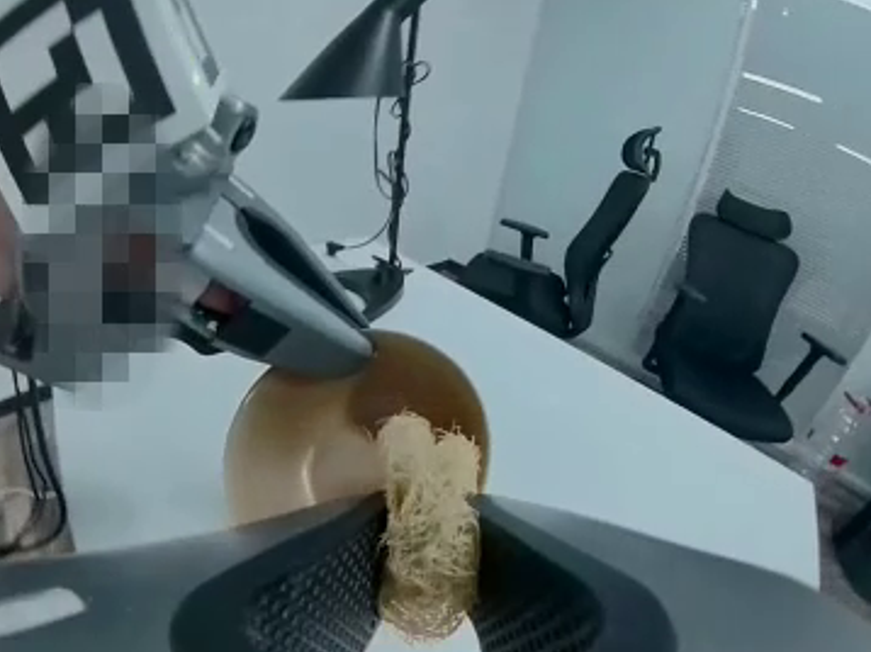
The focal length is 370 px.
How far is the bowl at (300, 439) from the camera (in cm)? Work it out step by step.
Actual size ≈ 12.1 cm
Edges: (226, 440), (481, 402)
Apparent size = √((481 - 226)² + (440 - 402)²) = 258 px
Distance = focal length × actual size / apparent size = 370 × 12.1 / 258 = 17.4 cm
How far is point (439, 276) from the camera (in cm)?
66.8
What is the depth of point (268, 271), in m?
0.133
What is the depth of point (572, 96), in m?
1.758
